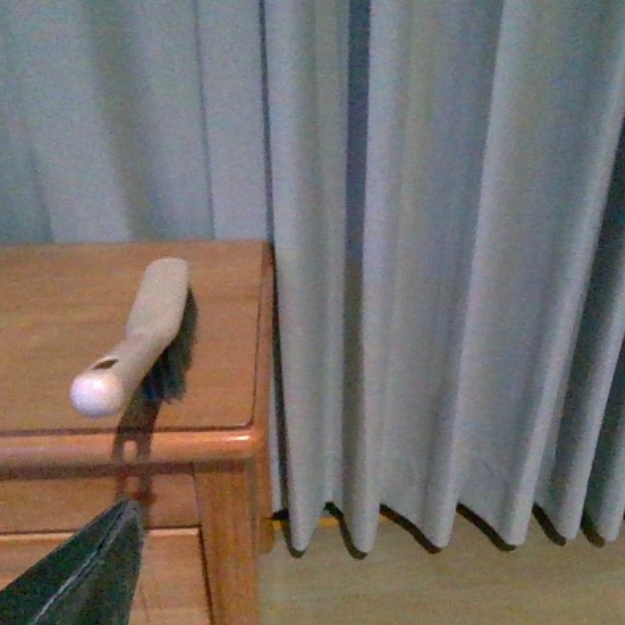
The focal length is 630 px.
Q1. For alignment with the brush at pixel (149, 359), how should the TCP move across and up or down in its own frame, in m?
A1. left: 0.131 metres / down: 0.118 metres

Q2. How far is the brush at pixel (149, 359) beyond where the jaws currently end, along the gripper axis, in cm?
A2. roughly 27.6 centimetres

